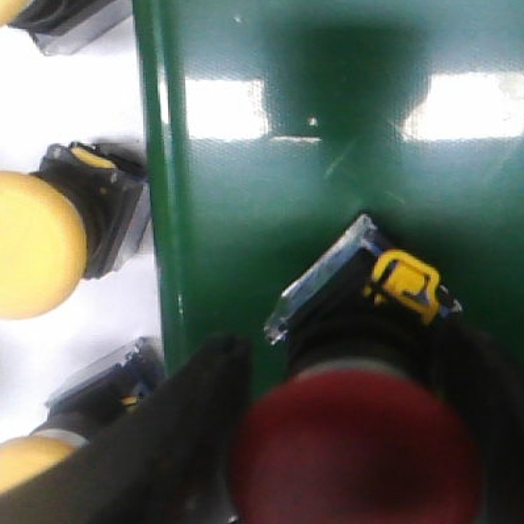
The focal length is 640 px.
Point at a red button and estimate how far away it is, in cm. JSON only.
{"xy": [349, 458], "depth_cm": 9.6}
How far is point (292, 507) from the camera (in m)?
0.096
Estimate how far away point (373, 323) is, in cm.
13.1
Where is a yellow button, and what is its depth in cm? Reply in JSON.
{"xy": [8, 235], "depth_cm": 16.6}
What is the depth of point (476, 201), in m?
0.162
